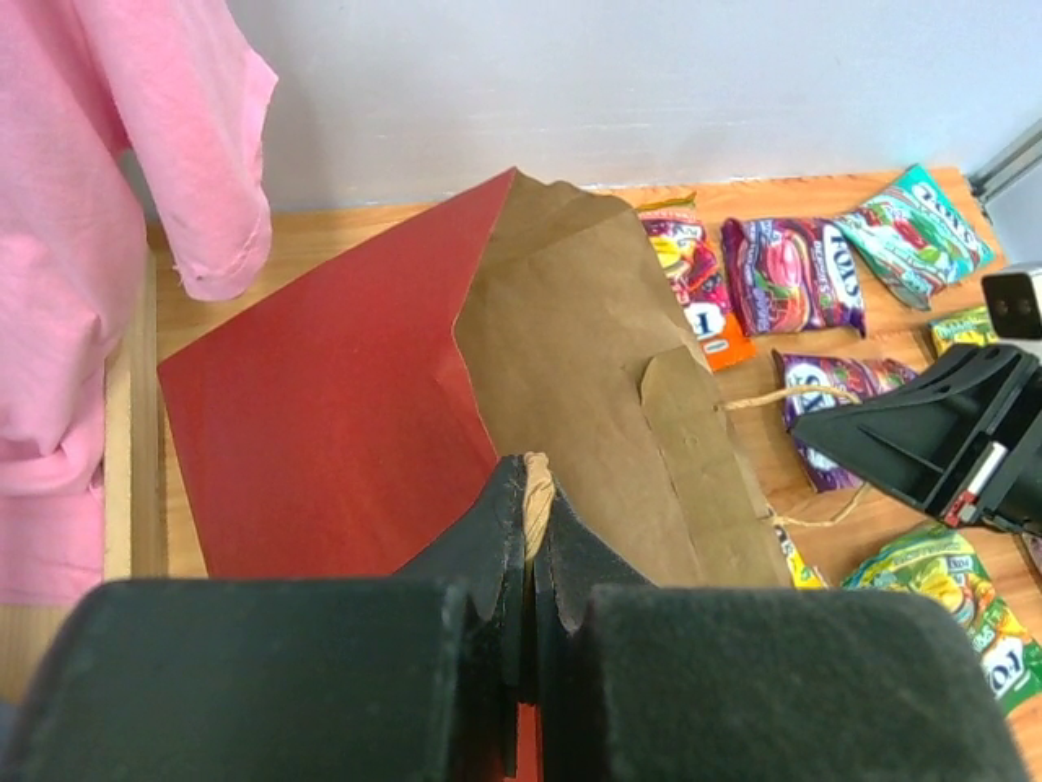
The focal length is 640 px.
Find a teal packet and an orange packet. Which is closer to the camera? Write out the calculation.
Teal packet: pixel (914, 237), depth ~ 66.2 cm
Orange packet: pixel (692, 267), depth ~ 58.6 cm
Comparison: 58.6 < 66.2
Answer: orange packet
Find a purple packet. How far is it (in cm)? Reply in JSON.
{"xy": [793, 284], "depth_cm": 60.5}
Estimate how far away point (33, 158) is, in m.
0.269
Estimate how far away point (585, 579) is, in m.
0.081
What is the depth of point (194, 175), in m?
0.282
